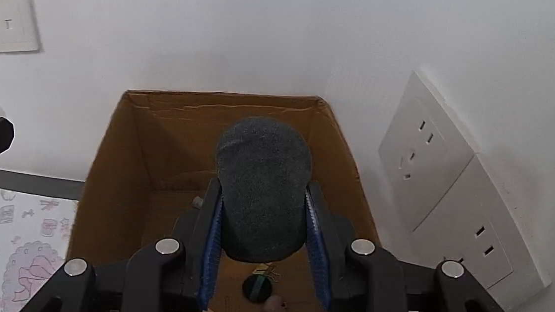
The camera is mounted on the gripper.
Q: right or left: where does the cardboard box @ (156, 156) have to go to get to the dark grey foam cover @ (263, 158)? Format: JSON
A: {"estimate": "right"}
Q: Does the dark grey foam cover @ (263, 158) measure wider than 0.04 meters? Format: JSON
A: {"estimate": false}
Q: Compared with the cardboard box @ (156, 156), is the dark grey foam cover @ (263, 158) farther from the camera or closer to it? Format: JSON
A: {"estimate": "closer"}
